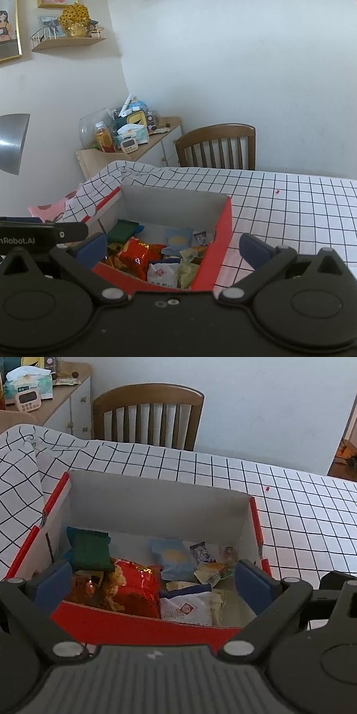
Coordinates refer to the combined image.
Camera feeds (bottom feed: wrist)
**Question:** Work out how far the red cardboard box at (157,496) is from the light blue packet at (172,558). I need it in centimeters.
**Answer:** 9.4 cm

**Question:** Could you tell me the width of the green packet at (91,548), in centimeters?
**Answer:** 5.2 cm

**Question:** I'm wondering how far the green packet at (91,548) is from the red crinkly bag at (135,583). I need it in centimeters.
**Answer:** 8.1 cm

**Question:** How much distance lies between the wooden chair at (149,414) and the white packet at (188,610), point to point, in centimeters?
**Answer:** 90.8 cm

